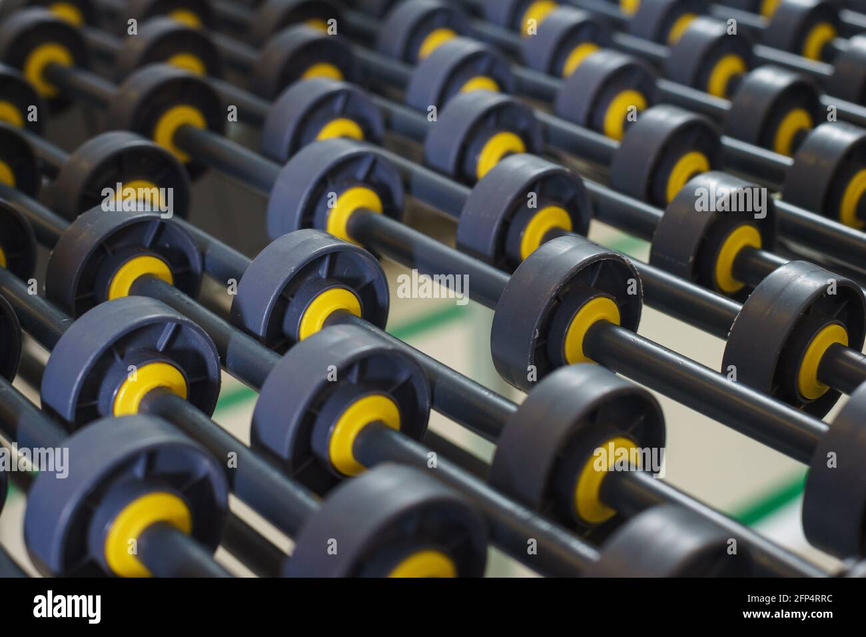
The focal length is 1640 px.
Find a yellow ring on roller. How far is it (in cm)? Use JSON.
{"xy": [594, 483], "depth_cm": 43.5}
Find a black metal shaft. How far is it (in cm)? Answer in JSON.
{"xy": [490, 503], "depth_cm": 42.4}
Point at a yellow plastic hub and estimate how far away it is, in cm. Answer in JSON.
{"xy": [138, 526], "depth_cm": 41.6}
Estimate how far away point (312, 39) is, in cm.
64.8
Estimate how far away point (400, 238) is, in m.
0.535
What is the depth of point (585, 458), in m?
0.431
